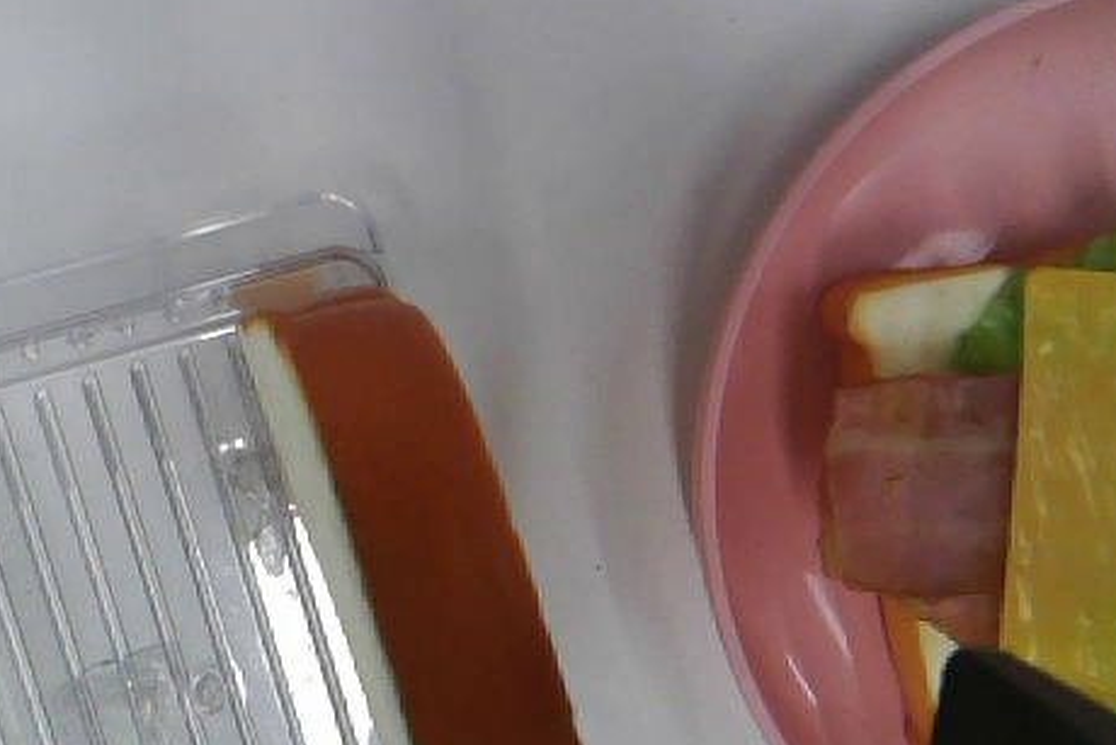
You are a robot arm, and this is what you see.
width of the bacon at (920, 445) in scene = 3.7 cm.
depth to the bacon at (920, 445) = 24.1 cm.
